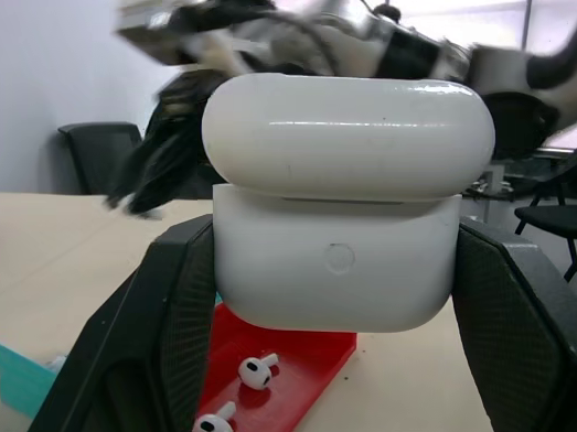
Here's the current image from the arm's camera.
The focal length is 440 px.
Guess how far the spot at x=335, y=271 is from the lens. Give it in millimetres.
85 millimetres
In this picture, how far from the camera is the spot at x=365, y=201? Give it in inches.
3.3 inches
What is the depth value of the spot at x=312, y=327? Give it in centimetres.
9.1 centimetres
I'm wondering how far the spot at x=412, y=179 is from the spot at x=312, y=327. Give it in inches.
1.5 inches
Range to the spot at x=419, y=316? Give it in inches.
3.4 inches
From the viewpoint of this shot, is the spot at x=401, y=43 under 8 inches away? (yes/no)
no
